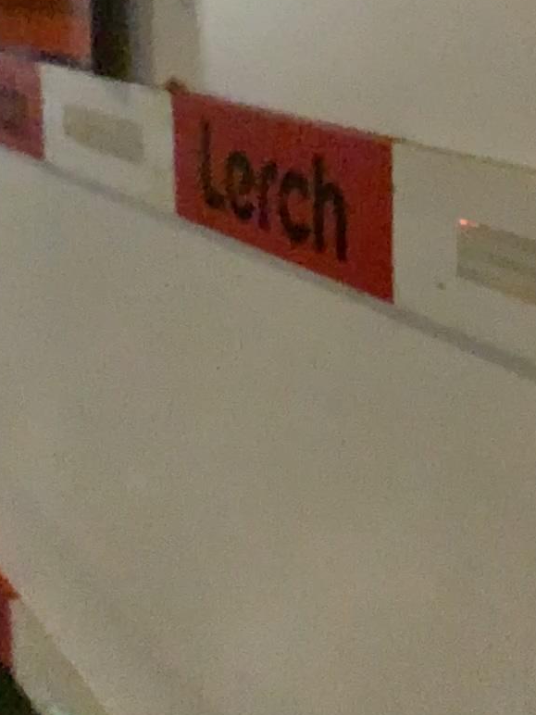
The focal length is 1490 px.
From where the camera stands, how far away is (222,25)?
1613mm

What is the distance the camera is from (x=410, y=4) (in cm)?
126

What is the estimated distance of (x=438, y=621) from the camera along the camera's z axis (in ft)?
4.47

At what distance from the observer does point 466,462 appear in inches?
50.3

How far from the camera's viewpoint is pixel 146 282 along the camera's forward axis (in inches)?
74.7

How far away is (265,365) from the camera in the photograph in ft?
5.31

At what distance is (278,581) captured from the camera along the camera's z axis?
1.66 metres

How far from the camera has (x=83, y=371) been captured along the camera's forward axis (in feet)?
7.08
